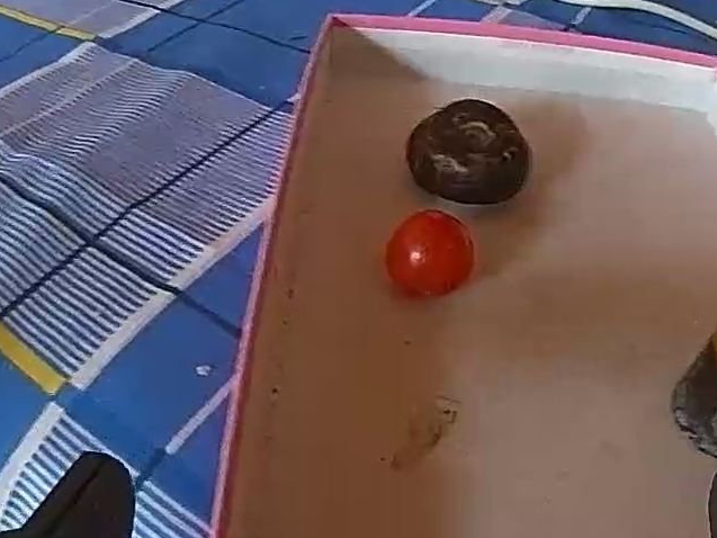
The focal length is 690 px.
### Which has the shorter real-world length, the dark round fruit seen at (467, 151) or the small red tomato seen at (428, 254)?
The small red tomato

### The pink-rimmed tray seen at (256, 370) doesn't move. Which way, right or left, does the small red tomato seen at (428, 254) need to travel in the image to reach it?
Left

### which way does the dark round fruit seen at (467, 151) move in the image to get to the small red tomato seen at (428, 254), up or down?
Down

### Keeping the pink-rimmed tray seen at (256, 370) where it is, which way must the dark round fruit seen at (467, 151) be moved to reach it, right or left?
Left

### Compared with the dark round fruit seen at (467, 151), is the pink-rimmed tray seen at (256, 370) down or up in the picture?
Down

